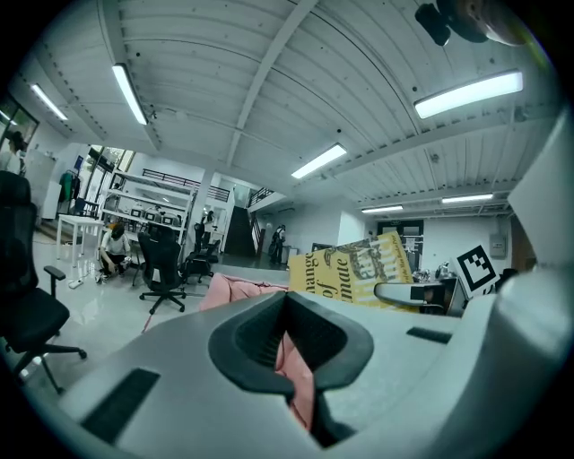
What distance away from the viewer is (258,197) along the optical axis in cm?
529.9

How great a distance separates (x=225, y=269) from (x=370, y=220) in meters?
5.274

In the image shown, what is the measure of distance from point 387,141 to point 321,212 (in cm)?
298.5

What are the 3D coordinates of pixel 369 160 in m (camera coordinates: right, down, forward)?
(1.494, -1.170, 1.995)

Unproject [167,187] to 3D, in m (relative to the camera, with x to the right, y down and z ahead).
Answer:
(-2.477, -0.830, 2.285)

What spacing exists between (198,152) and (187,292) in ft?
9.783

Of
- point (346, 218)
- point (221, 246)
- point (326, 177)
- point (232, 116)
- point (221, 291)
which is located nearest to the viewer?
point (221, 291)

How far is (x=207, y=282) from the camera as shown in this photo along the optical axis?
2527 millimetres

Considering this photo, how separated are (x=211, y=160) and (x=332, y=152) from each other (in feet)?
9.088

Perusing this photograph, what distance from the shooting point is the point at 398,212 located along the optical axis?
3964 millimetres

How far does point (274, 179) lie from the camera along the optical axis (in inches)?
147.10

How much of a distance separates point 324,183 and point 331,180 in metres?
0.237

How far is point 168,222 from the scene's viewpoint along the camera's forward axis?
7.223ft

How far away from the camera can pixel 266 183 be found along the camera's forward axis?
3642 millimetres

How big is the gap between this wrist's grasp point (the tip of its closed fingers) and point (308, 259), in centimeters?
20.4

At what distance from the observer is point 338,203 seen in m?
3.993

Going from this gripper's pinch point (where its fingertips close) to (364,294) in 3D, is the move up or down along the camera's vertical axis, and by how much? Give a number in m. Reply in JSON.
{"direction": "down", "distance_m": 0.064}

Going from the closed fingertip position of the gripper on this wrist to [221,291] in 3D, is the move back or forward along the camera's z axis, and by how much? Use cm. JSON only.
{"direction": "forward", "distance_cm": 59.6}

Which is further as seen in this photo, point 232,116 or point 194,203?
point 194,203

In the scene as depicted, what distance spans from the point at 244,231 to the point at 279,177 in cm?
271.5

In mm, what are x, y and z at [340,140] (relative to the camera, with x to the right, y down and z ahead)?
(904, -1401, 1878)

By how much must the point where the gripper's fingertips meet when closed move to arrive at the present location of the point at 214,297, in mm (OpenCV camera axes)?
(-395, 340, 549)

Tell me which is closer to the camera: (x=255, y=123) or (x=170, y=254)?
(x=170, y=254)

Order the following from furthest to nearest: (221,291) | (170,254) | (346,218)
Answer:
1. (346,218)
2. (170,254)
3. (221,291)

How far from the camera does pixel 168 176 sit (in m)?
3.266

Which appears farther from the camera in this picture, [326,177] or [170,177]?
[170,177]

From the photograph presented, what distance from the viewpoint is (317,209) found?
4.618 metres
